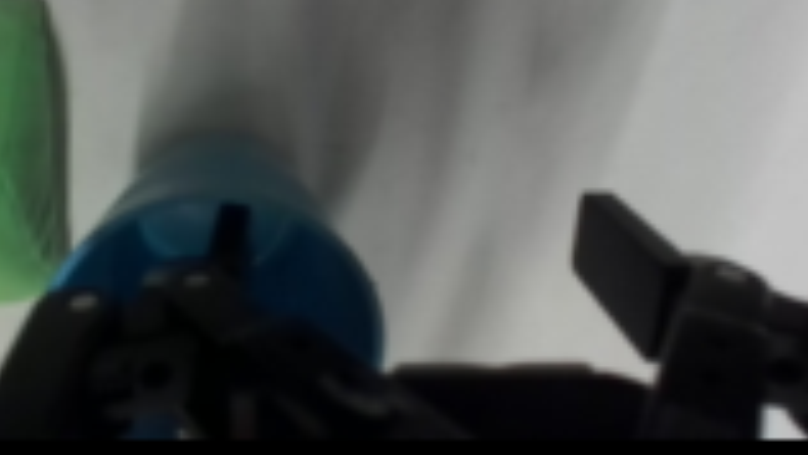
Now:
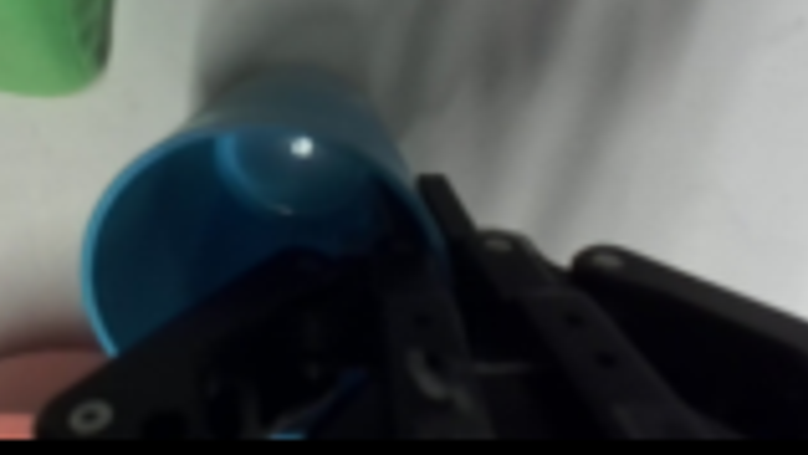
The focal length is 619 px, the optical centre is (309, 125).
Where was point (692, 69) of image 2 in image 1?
[547, 266]
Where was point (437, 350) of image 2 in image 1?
on the gripper
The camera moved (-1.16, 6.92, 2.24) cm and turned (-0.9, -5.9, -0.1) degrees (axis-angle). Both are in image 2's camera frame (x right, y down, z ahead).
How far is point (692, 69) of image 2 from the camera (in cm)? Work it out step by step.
Match in image 1: (547, 266)
Lens distortion: small
Corrected for the turn = (547, 266) rotated by (0.9, 5.9, 0.1) degrees = (622, 263)
Shift in y = 263 - 69 = 194 px
Pixels from centre = 263 - 125 = 138 px
Depth = (focal length × move down - pixels from centre × move ahead) / shift = (619 × 6.92 - 138 × 2.24) / 194 = (4283.48 - 309.12) / 194 = 3974.36 / 194 = 20.5 cm
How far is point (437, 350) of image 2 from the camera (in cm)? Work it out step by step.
Match in image 1: it moves with the camera, so can't triangulate
Estimated depth ≈ 8.3 cm
